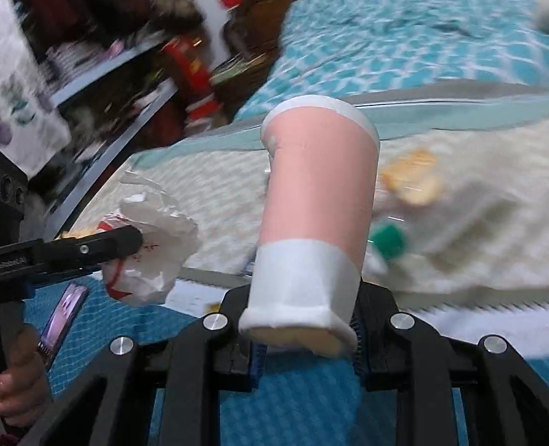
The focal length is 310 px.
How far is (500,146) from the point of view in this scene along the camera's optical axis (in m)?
0.300

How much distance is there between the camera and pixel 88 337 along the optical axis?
1.156ft

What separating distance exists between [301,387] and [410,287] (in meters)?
0.118

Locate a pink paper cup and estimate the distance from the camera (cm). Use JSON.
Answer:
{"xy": [317, 215], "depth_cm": 7.3}

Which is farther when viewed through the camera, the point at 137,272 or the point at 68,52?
the point at 68,52

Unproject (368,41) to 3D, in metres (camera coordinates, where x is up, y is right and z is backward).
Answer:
(0.664, 0.335, -0.959)

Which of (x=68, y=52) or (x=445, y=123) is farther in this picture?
(x=68, y=52)

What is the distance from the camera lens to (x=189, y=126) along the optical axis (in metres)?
2.003

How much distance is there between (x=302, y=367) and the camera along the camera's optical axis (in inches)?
8.81

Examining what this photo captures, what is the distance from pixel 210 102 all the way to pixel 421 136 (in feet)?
5.934

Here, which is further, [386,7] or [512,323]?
[386,7]

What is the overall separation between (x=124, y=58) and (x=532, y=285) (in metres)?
1.959

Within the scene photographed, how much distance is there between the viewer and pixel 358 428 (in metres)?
0.171

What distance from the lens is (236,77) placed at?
5.943 feet

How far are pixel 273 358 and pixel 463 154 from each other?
0.316 metres

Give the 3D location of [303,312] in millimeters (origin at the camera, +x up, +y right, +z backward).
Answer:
(-19, 6, -64)

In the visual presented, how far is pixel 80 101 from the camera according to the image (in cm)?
129.7

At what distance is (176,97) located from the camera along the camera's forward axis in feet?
6.430
